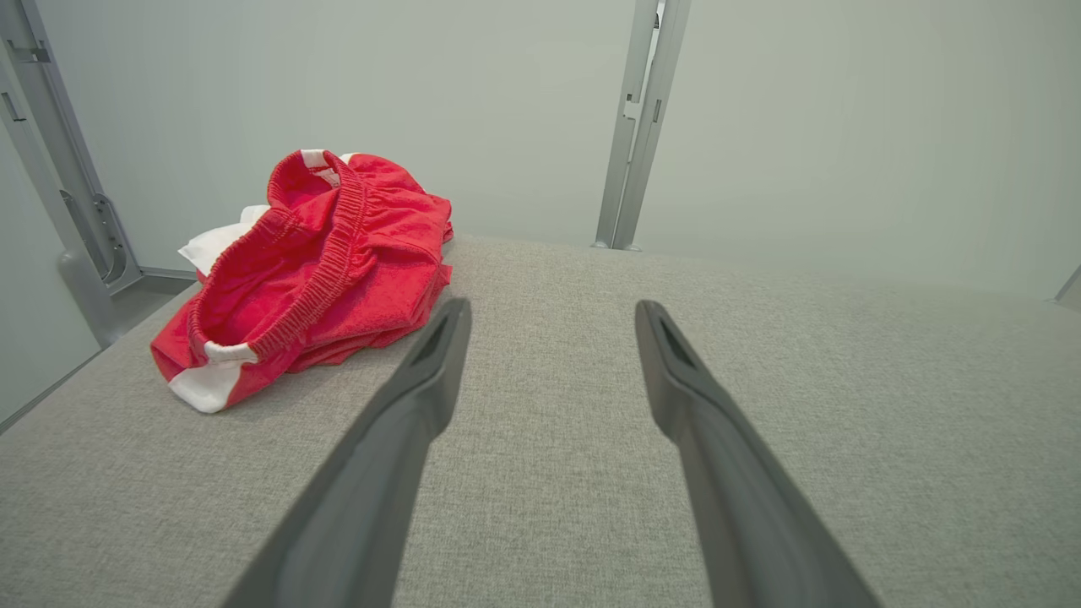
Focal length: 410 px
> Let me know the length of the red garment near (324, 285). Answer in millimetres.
204 millimetres
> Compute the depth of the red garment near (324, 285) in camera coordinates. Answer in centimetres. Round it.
24 centimetres
